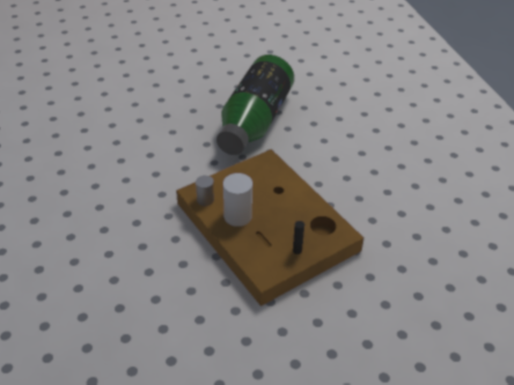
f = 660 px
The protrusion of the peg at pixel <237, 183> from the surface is 1.6 inches.
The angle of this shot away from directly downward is 45 degrees.
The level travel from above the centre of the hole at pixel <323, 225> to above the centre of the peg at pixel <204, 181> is 4.4 inches.
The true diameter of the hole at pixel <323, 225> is 0.9 inches.
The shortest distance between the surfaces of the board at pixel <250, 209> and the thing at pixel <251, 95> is 0.4 inches.
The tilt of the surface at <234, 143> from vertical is 1 degree.
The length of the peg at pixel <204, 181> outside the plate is 1.0 inches.
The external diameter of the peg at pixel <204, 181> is 0.6 inches.
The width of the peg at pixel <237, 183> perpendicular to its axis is 1.0 inches.
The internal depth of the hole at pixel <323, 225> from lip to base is 0.5 inches.
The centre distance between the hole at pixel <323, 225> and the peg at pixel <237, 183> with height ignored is 3.1 inches.
